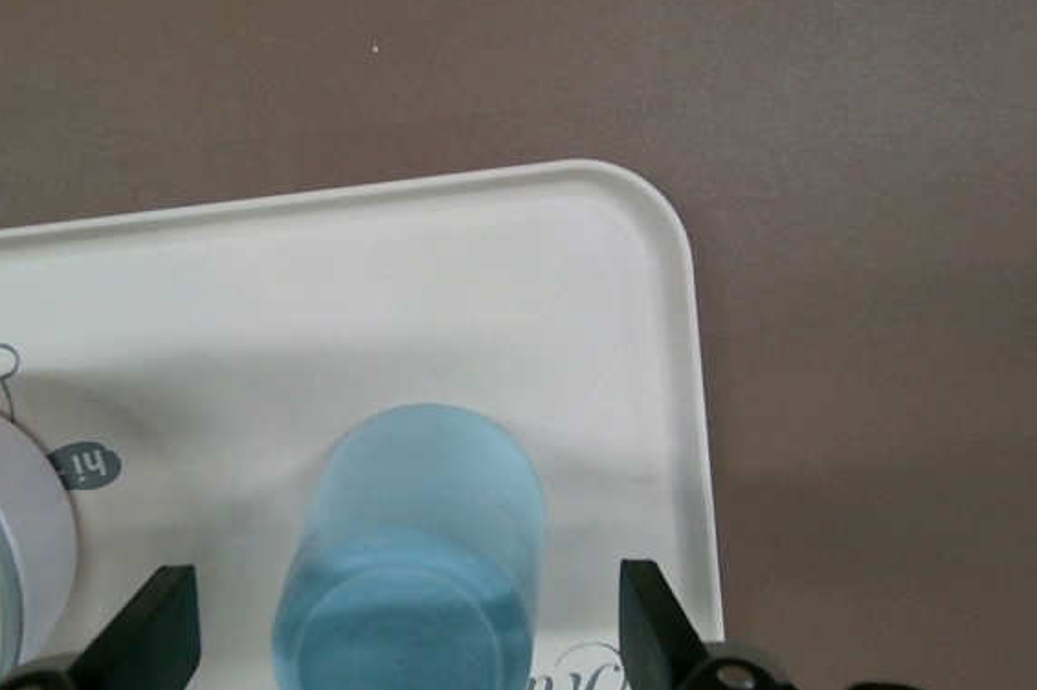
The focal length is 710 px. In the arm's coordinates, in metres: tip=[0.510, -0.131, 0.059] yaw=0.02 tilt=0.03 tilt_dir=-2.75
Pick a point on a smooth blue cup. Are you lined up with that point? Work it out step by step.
Smooth blue cup: pixel (408, 600)
Where the gripper would land: (412, 576)
Offset right in the picture: about 0.001 m
Offset up in the picture: about 0.007 m, ignoring height (the point only appears below the landing spot because of the viewpoint)
Picture right, in the arm's axes = (cos(yaw), sin(yaw)) = (cos(0.02), sin(0.02)) = (1.000, 0.020)
Picture up, in the arm's axes = (-sin(yaw), cos(yaw)) = (-0.020, 1.000)
Move = offset right * picture right + offset up * picture up = 0.001 * (1.000, 0.020) + 0.007 * (-0.020, 1.000) = (0.001, 0.007) m
New position = tip + move = (0.510, -0.131) + (0.001, 0.007) = (0.511, -0.124) m
Length of the move = sqrt(0.001^2 + 0.007^2) = 0.007 m
Lined up (within 0.02 m)? 0.007 < 0.02, so yes
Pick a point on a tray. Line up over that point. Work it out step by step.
Tray: pixel (188, 353)
Where the gripper would land: (412, 576)
Offset right in the picture: about -0.077 m
Offset up in the picture: about 0.042 m
Picture right, in the arm's axes = (cos(yaw), sin(yaw)) = (cos(0.02), sin(0.02)) = (1.000, 0.020)
Picture up, in the arm's axes = (-sin(yaw), cos(yaw)) = (-0.020, 1.000)
Move = offset right * picture right + offset up * picture up = -0.077 * (1.000, 0.020) + 0.042 * (-0.020, 1.000) = (-0.078, 0.040) m
New position = tip + move = (0.510, -0.131) + (-0.078, 0.040) = (0.432, -0.091) m
Length of the move = sqrt((-0.078)^2 + 0.040^2) = 0.088 m
Already lined up (within 0.02 m)? 0.088 >= 0.02, so no
